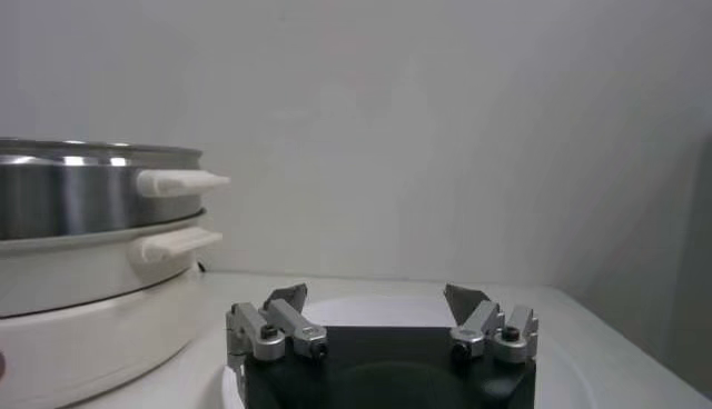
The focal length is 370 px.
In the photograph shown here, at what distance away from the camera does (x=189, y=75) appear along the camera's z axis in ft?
2.17

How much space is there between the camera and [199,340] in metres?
0.42

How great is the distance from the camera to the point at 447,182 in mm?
635

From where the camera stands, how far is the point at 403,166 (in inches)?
25.13

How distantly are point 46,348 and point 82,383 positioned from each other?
42mm

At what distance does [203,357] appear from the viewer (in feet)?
1.25

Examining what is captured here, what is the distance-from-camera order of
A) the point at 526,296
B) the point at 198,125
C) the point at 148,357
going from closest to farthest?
the point at 148,357 → the point at 526,296 → the point at 198,125

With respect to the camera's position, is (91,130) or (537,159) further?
(91,130)

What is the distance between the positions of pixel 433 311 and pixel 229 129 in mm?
473

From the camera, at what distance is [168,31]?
2.151ft

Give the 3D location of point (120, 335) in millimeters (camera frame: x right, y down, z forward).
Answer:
(-208, 112, 314)

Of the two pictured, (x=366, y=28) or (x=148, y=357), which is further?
(x=366, y=28)

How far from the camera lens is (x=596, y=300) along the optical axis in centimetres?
64.0

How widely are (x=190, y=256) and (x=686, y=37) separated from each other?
2.600 feet

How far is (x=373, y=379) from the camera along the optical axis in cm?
12.7

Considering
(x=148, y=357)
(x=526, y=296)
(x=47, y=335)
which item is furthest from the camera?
(x=526, y=296)

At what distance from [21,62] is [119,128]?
23.0cm

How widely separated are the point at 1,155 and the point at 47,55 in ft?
1.98

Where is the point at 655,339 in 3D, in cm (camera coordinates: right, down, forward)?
(52.5, 23.7, 64.2)

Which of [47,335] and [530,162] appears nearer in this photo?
[47,335]

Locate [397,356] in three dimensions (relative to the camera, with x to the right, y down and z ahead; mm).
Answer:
(15, 59, 142)

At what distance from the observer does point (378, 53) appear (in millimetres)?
620

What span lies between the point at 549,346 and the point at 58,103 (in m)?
0.91
